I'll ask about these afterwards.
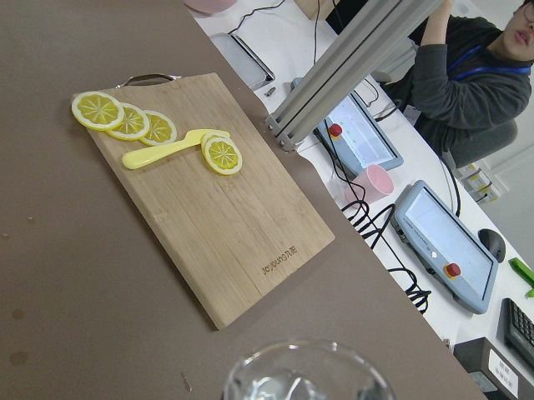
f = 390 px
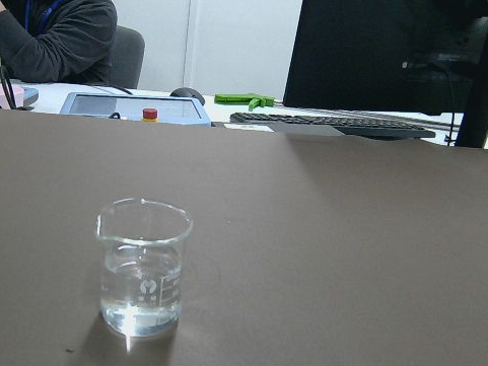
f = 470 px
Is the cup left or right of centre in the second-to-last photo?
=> Right.
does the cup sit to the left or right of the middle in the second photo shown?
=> Left.
